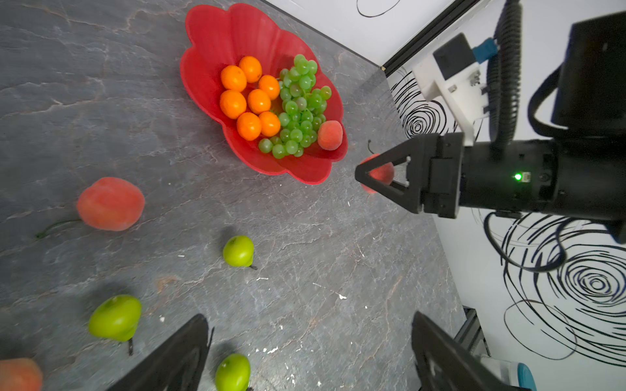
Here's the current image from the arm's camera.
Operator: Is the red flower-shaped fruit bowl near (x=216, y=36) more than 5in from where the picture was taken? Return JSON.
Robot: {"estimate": true}
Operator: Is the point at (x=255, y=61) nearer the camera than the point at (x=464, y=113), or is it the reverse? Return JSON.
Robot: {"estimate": "point at (x=464, y=113)"}
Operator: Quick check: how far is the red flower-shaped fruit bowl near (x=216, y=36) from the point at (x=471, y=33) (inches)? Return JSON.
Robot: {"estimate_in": 25}
